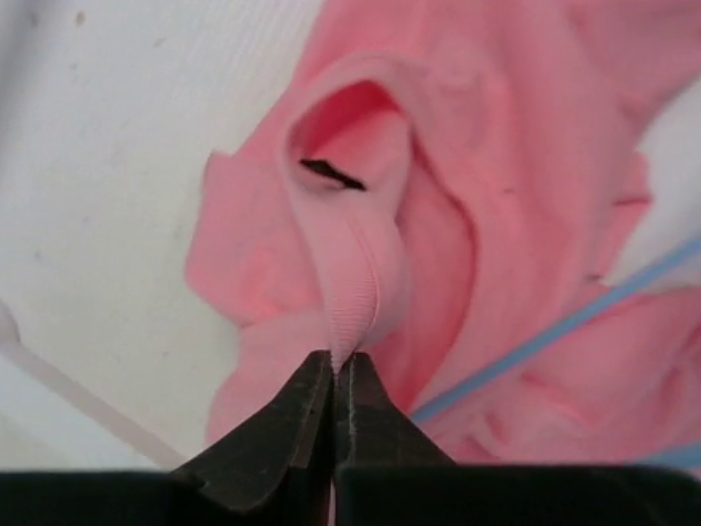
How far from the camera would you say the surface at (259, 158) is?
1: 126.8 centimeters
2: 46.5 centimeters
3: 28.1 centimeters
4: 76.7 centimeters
3: 28.1 centimeters
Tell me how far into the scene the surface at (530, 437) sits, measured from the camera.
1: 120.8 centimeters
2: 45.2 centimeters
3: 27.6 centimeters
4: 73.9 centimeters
3: 27.6 centimeters
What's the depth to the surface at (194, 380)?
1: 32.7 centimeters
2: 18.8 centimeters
1: 32.7 centimeters
